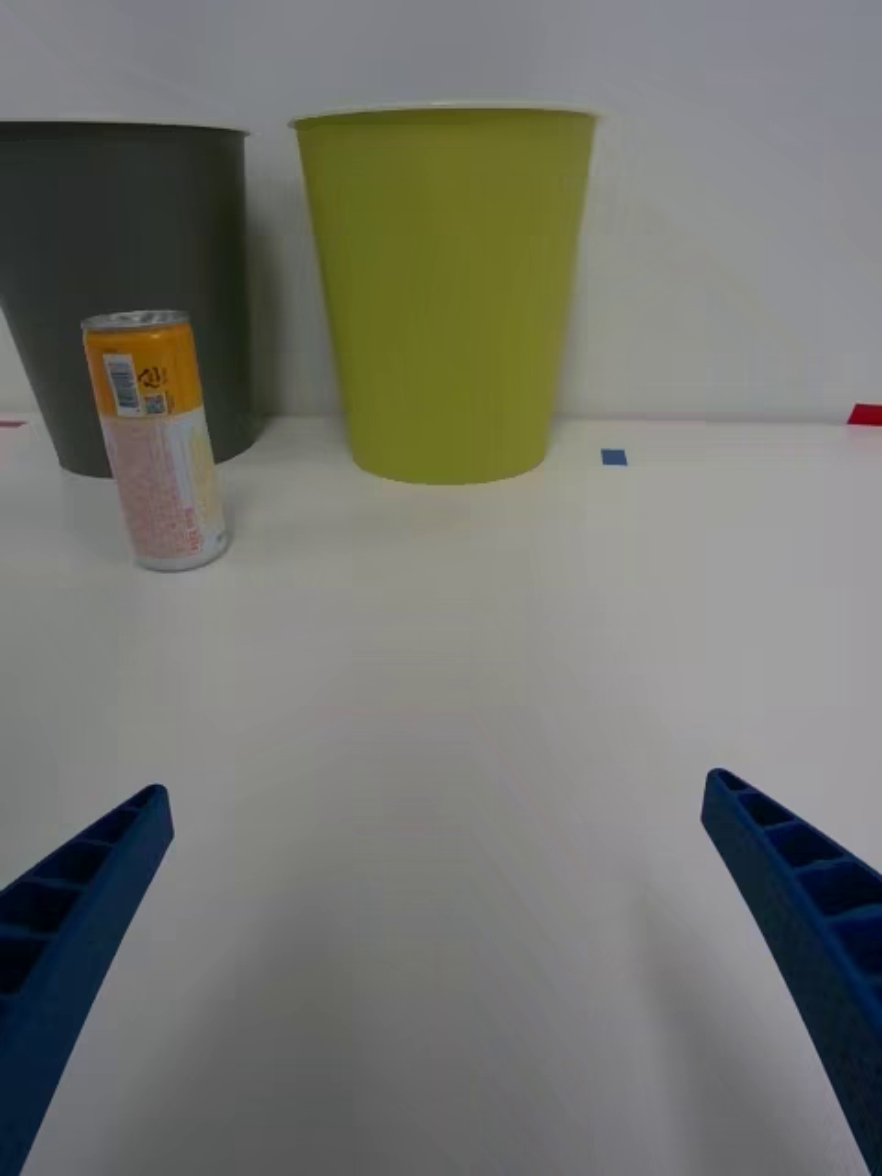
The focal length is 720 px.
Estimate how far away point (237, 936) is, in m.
0.211
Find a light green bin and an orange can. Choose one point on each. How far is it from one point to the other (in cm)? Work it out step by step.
Light green bin: pixel (449, 271), depth ≈ 44.3 cm
Orange can: pixel (146, 381), depth ≈ 35.2 cm
Difference across the image ≈ 17.7 cm
Depth difference = 44.3 − 35.2 = 9.1 cm
Straight-line distance = √(difference across the image² + depth difference²) = √(17.7² + 9.1²) = 19.9 cm
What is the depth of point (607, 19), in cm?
51.0
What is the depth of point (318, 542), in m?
0.440
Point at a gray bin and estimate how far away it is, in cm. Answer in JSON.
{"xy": [78, 223], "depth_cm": 44.7}
